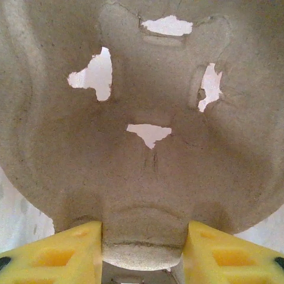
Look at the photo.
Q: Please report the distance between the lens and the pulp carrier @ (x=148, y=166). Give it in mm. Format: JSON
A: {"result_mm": 94}
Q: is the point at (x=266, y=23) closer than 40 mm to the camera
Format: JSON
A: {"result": false}
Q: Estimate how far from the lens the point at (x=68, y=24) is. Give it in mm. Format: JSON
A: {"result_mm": 77}
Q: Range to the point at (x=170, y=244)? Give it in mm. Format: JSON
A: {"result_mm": 85}
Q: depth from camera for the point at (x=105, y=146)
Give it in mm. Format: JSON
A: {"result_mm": 98}
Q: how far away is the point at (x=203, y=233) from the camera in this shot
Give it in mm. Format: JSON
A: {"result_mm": 78}
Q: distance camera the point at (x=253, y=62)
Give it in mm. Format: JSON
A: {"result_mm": 83}
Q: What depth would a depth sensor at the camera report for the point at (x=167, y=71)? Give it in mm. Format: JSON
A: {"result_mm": 89}
